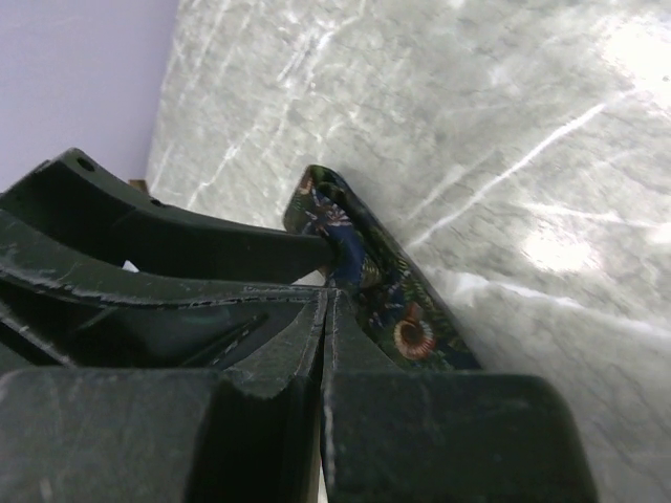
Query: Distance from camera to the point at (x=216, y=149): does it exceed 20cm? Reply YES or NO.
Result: YES.
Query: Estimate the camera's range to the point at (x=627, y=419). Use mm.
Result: 120mm.
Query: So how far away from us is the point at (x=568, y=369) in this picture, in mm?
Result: 132mm.
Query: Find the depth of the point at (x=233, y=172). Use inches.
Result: 12.4in.
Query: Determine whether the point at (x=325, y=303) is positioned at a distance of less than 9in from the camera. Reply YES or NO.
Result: YES.
